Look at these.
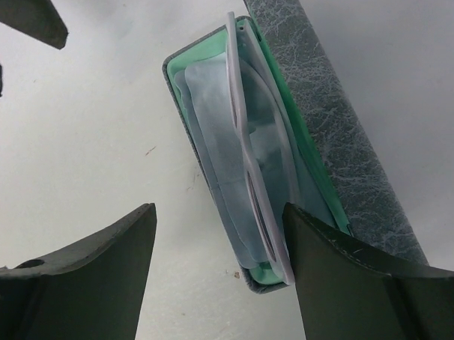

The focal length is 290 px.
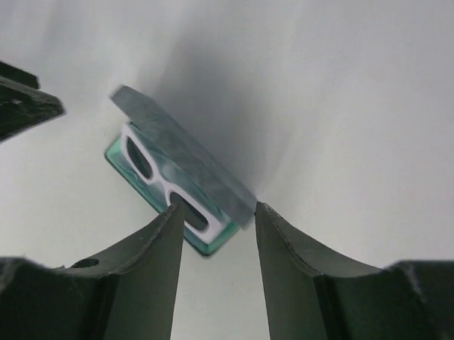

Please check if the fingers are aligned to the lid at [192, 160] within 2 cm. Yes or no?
no
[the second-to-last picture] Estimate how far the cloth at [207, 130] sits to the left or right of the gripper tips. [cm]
It's 0.8 cm left.
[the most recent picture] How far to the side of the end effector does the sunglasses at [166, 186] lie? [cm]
Something like 5.2 cm left.
